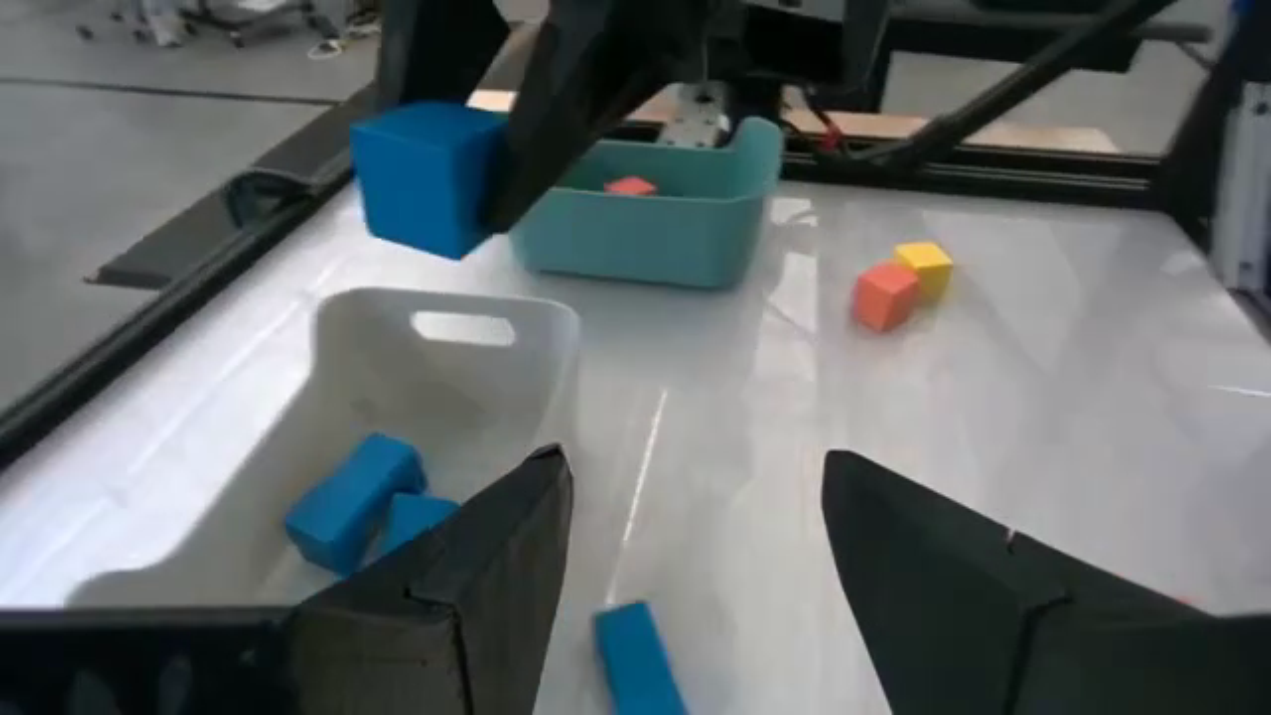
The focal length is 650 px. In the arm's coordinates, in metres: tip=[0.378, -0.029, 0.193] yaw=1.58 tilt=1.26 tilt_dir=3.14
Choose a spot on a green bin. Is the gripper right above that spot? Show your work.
Green bin: pixel (656, 227)
Spot straight below the gripper: below the picture
Offset right in the picture ≈ 0.003 m
Offset up in the picture ≈ 0.330 m
Picture right, in the arm's axes = (cos(yaw), sin(yaw)) = (cos(1.58), sin(1.58)) = (-0.009, 1.000)
Picture up, in the arm's axes = (-sin(yaw), cos(yaw)) = (-1.000, -0.009)
Move = offset right × picture right + offset up × picture up = 0.003 × (-0.009, 1.000) + 0.330 × (-1.000, -0.009) = (-0.330, 0.000) m
Goal = tip + move = (0.378, -0.029) + (-0.330, 0.000) = (0.048, -0.029) m
Distance to move = √((-0.330)² + 0.000²) = 0.330 m
Lined up (within 0.02 m)? 0.330 ≥ 0.02, so no
